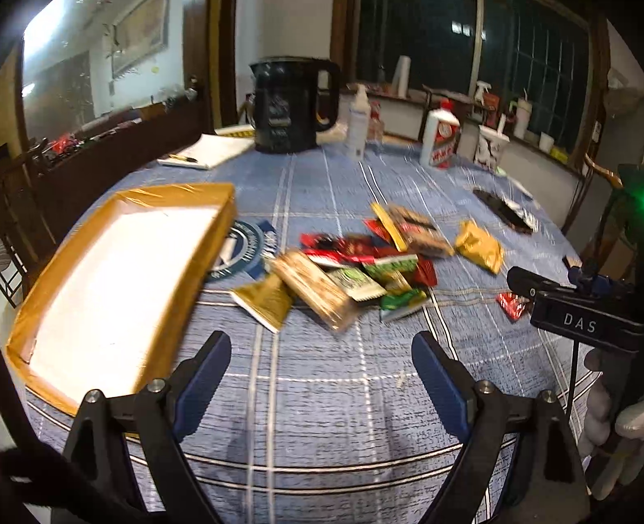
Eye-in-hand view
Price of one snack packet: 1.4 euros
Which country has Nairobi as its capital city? Nairobi is the capital city of Kenya.
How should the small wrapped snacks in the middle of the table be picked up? Grip each packet gently by its edge so that the contents are not crushed.
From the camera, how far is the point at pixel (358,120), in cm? 46.3
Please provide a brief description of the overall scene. A table covered with a blue patterned cloth holds a pile of colourful snack packets, a shallow tray and several household items. Dark windows are visible in the background, and black robotic grippers extend into the foreground.
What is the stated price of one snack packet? 1.4 euros.
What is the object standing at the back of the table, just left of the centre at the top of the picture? A black electric kettle.
